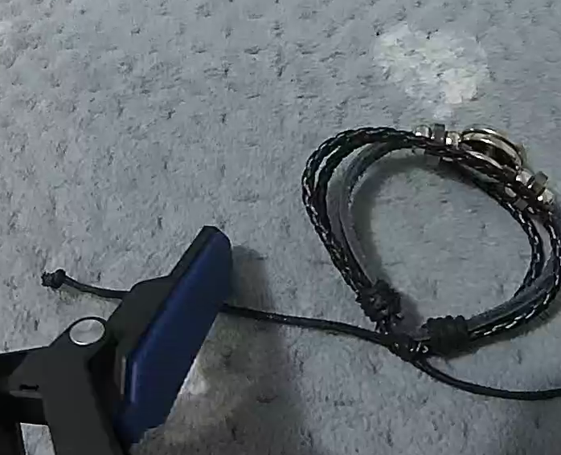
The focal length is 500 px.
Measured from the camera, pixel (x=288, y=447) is 109 millimetres away.
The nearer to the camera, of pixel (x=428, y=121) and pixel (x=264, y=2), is pixel (x=428, y=121).
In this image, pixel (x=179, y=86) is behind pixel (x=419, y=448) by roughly 52 millimetres.
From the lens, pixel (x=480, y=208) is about 130 millimetres away.
